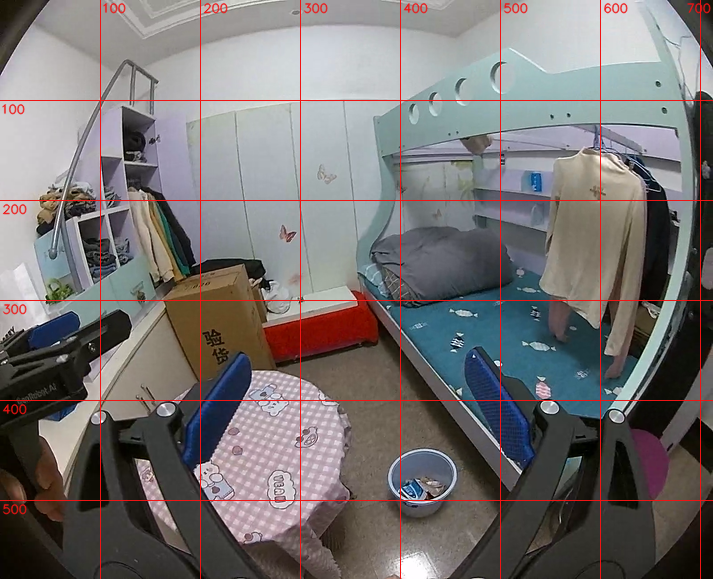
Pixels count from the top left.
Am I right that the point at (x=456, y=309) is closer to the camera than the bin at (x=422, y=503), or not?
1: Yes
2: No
2
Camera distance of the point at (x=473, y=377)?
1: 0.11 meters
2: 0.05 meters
1
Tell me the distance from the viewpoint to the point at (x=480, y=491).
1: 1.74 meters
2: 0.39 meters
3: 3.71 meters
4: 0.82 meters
4
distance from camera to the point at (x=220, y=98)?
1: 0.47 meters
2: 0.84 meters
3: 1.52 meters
3
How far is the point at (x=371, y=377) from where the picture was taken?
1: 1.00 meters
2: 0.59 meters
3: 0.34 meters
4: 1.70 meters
4
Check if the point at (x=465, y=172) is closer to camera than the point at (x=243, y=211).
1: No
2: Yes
1
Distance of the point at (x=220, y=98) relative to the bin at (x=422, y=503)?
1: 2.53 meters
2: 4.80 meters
1
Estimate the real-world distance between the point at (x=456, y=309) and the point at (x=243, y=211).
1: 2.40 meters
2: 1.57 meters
2
